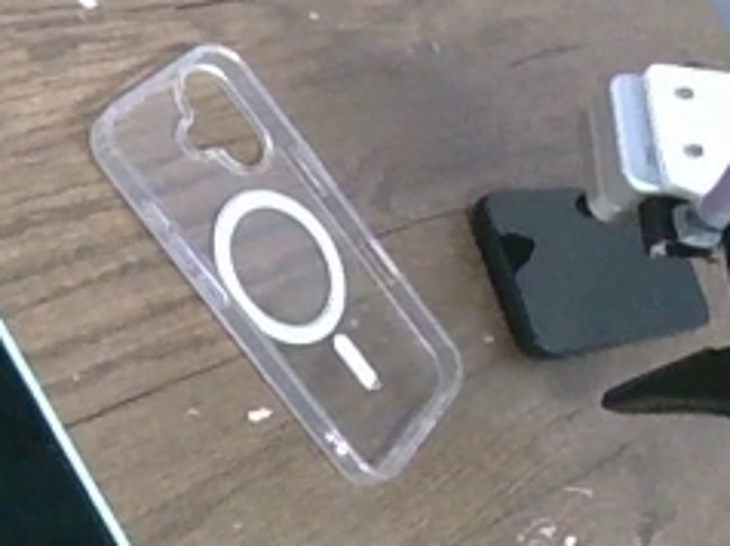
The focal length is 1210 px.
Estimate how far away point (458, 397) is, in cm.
44.6
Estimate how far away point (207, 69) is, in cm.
42.8
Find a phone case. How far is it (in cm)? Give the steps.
Pixel: (268, 240)
Edges: (147, 81), (423, 441)
Size in the image = √((423 - 147)² + (441 - 81)²) = 454 px
Physical size ≈ 15.7 cm
Depth = focal length · physical size / size in the image = 1210 · 15.7 / 454 = 41.8 cm
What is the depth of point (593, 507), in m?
0.472
